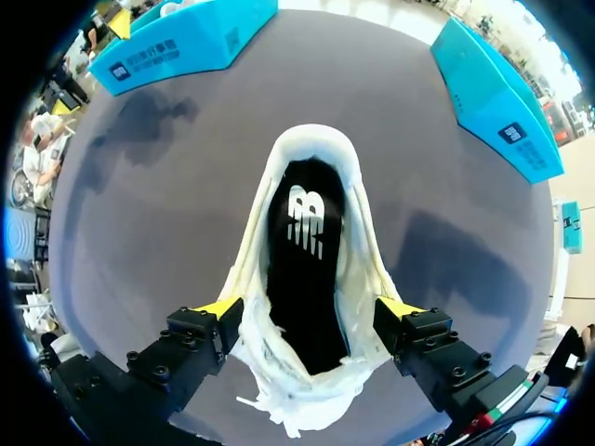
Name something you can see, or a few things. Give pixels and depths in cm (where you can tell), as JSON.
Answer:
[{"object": "black insole", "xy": [302, 269], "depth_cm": 15.7}, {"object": "white sneaker", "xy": [311, 139]}]

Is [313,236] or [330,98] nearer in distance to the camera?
[313,236]

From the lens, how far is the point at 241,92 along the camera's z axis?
213 mm

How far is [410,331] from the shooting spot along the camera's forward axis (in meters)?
0.066

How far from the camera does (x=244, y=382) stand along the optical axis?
17.6 cm

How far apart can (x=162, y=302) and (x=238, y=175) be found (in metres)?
0.185

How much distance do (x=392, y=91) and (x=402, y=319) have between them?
31.4 cm

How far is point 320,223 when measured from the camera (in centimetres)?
15.8

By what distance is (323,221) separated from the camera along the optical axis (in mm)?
158

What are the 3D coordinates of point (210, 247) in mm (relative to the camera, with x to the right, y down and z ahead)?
(-108, 21, 192)

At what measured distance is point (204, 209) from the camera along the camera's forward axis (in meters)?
0.195

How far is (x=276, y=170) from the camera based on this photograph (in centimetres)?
11.0

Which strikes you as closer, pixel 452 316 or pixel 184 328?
pixel 184 328

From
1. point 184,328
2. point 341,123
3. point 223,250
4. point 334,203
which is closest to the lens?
point 184,328

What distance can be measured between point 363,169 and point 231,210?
0.154 metres

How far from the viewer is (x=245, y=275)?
0.108m

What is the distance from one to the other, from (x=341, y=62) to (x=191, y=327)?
1.211 feet

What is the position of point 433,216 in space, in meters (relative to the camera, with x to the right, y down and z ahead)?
(0.158, -0.016, 0.215)
